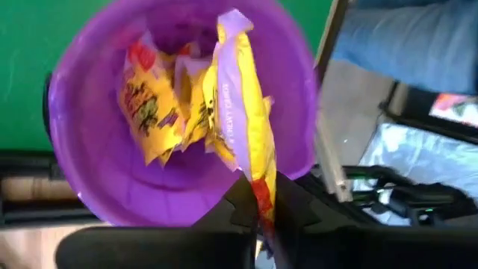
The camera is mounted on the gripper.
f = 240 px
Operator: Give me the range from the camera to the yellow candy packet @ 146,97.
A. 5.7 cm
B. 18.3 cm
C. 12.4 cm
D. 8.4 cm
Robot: B
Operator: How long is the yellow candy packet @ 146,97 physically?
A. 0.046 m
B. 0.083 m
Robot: B
